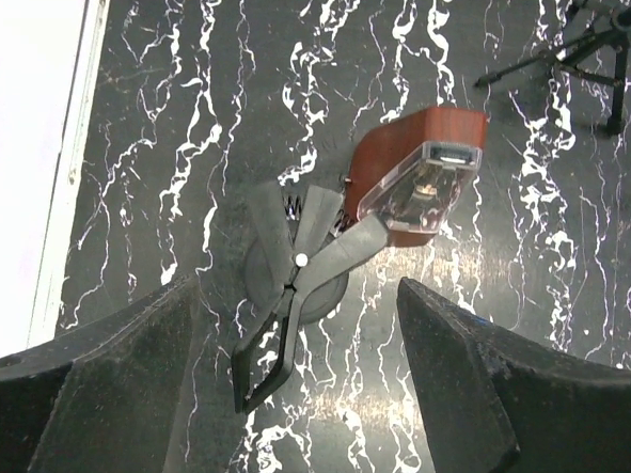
<question>how far the spot at pixel [390, 256] from the spot at pixel [247, 50]
Give it in millimeters. Roughly is fine. Reply in plain English.</question>
<answer>Around 279 mm, point to point.</answer>
<question>What distance is the spot at pixel [440, 241] from the camera at, in millimeters? Roughly is fine. Reply in plain English.</question>
<answer>Approximately 454 mm.</answer>
<question>Depth of the spot at pixel [332, 457] from the viewer, in millimeters? Roughly is fine. Reply in plain English.</question>
<answer>The camera is 428 mm from the spot at pixel [332, 457].</answer>
<question>Find the real distance, not the image one, between the spot at pixel [508, 68] and the spot at pixel [332, 457]. Give it in millimeters. Roughly is fine. Reply in plain English.</question>
<answer>It comes to 446 mm.</answer>
<question>is the camera less than 200 mm away from the spot at pixel [247, 50]
(yes/no)</question>
<answer>no</answer>
<question>Where along the depth axis is the spot at pixel [447, 236], counting from the camera, in millimeters? Roughly is fine. Reply in plain English.</question>
<answer>It's about 454 mm away.</answer>
